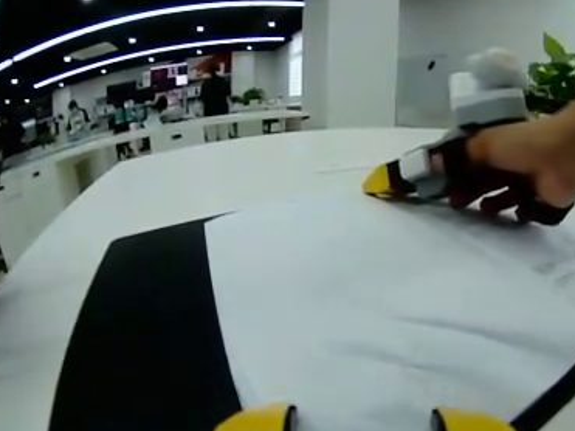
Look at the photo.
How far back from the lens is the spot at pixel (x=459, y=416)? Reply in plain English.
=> From the viewpoint of this photo, the spot at pixel (x=459, y=416) is 0.08 metres away.
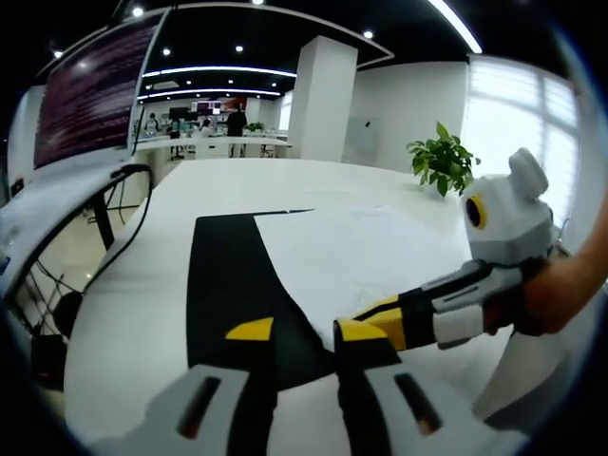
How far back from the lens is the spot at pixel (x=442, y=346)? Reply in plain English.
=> From the viewpoint of this photo, the spot at pixel (x=442, y=346) is 0.08 metres away.
